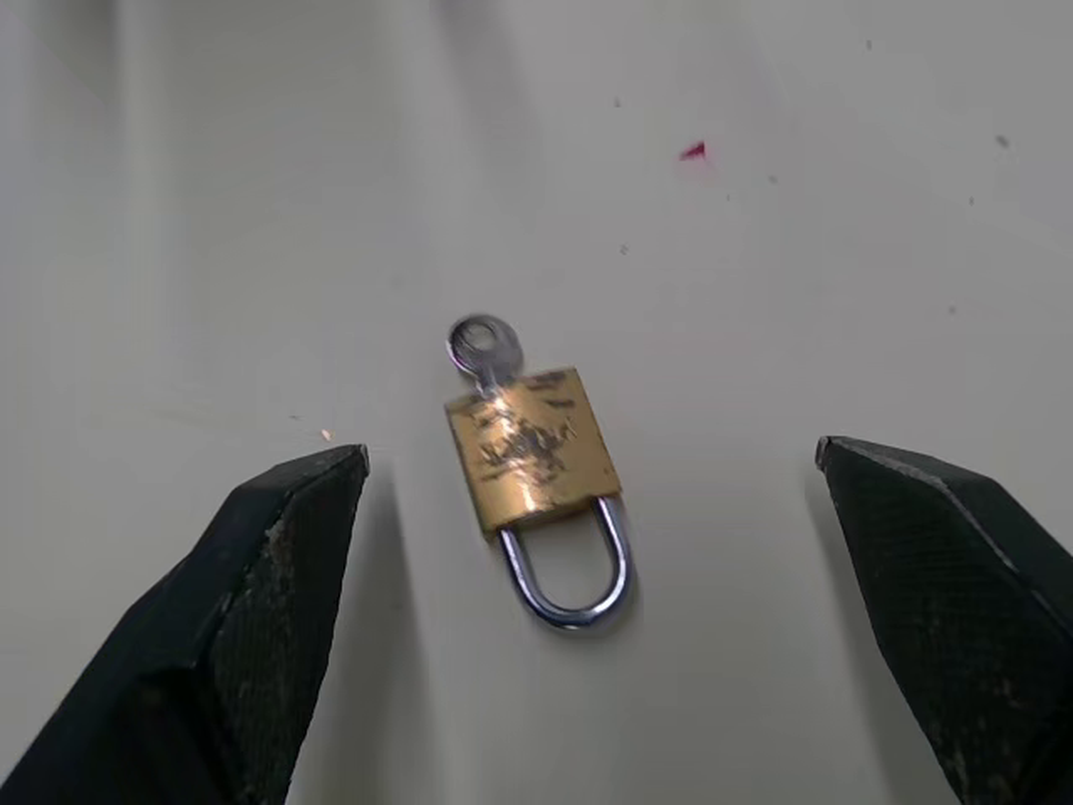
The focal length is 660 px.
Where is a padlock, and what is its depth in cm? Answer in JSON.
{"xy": [533, 457], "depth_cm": 10.4}
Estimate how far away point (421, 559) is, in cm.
10.7
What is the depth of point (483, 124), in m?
0.151
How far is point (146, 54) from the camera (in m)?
0.159
